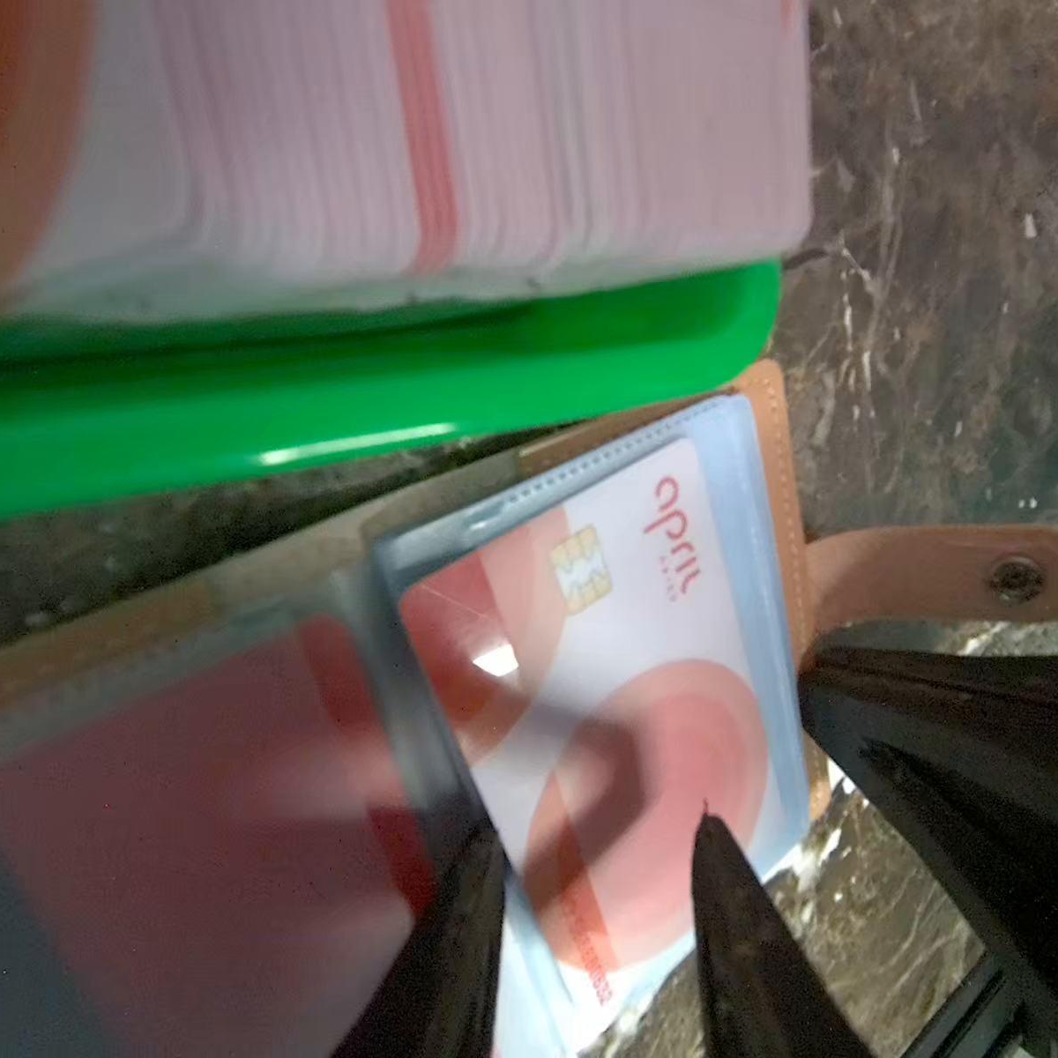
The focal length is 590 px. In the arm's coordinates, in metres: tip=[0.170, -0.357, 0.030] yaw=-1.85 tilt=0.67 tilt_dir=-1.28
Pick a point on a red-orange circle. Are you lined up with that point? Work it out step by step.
Red-orange circle: pixel (616, 698)
Where the gripper would land if it went straight down: (580, 836)
Gap right in the image ≈ 0.006 m
Gap up in the image ≈ 0.022 m
Image right, in the arm's axes = (cos(yaw), sin(yaw)) = (cos(-1.85), sin(-1.85)) = (-0.276, -0.961)
Image up, in the arm's axes = (-sin(yaw), cos(yaw)) = (0.961, -0.276)
Move = gap right · image right + gap up · image up = 0.006 · (-0.276, -0.961) + 0.022 · (0.961, -0.276) = (0.019, -0.012) m
New position = tip + move = (0.170, -0.357) + (0.019, -0.012) = (0.189, -0.369) m
Length of the move = √(0.019² + (-0.012)²) = 0.022 m
Lined up (within 0.02 m)? 0.022 ≥ 0.02, so no
